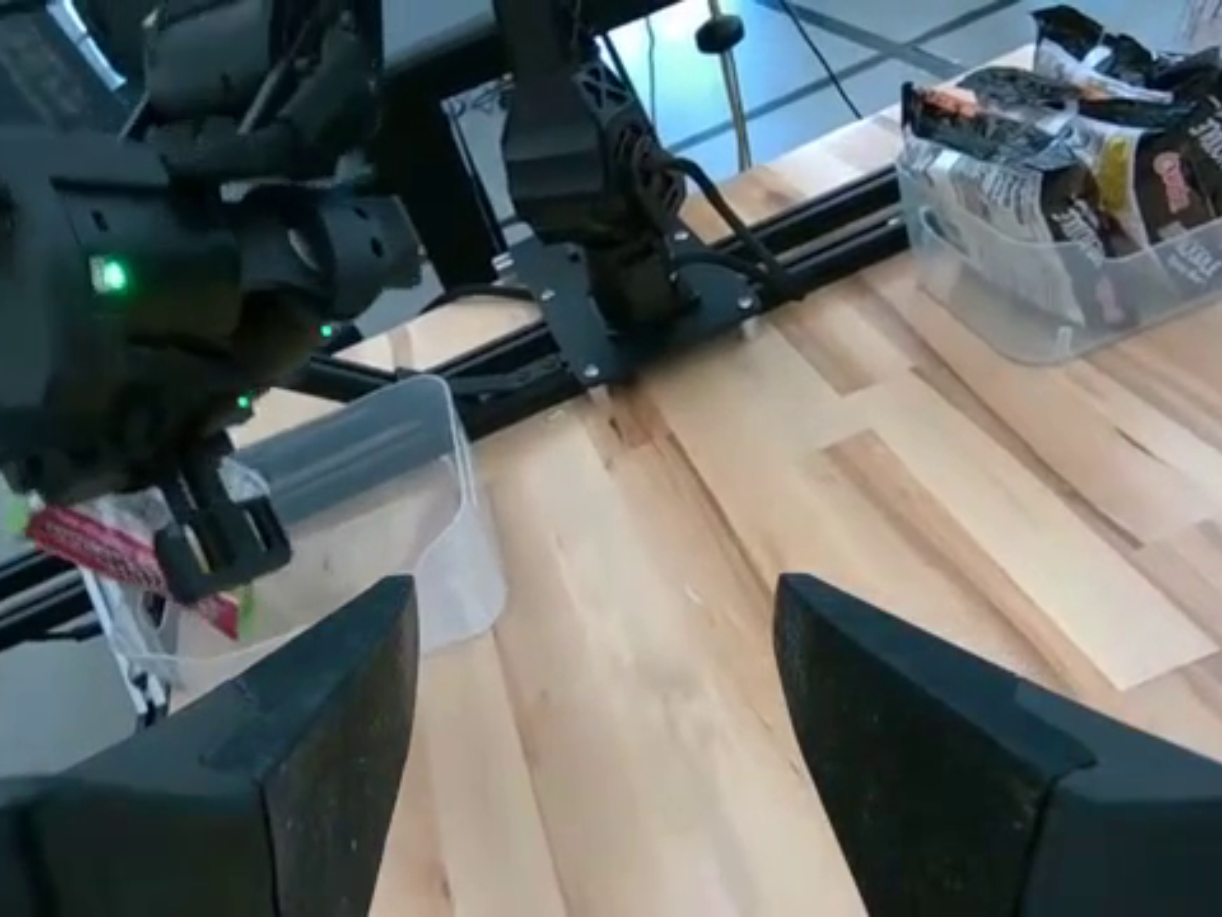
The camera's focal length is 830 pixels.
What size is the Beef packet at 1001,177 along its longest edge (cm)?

Estimated 16.3 cm.

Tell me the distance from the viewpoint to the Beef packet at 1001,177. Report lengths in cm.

38.3 cm, roughly.

